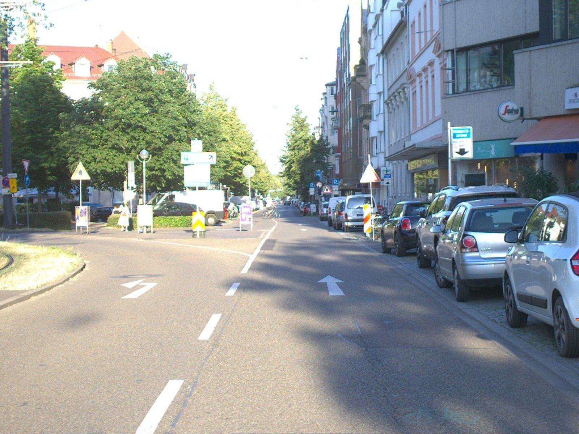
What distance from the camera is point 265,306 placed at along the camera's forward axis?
718 inches

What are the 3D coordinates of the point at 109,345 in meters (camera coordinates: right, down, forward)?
(-1.96, 1.38, 13.49)

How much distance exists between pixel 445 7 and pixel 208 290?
39299 millimetres

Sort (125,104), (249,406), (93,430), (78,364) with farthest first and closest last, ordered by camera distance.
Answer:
(125,104)
(78,364)
(249,406)
(93,430)

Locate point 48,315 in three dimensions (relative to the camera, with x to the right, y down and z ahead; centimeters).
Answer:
(-336, 137, 1735)

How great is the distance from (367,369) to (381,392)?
1.40m

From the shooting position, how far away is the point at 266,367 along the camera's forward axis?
11748 mm

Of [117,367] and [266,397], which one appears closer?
[266,397]

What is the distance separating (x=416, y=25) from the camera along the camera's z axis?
71.2 m

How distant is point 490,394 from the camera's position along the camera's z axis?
33.1ft

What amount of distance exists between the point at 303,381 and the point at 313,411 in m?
1.50

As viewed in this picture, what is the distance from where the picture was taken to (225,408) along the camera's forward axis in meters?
9.37

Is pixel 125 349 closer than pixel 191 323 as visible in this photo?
Yes

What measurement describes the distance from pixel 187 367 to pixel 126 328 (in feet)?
12.8

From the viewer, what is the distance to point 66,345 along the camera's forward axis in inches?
535

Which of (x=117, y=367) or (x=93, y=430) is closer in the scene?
(x=93, y=430)

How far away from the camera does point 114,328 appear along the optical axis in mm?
15327

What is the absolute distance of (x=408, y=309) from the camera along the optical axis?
1749cm

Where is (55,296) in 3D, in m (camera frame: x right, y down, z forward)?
(-4.03, 1.37, 21.46)

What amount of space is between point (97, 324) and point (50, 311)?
241 cm

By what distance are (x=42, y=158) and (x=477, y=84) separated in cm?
3567

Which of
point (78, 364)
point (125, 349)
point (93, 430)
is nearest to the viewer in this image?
point (93, 430)

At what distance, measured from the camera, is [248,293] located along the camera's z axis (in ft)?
67.4
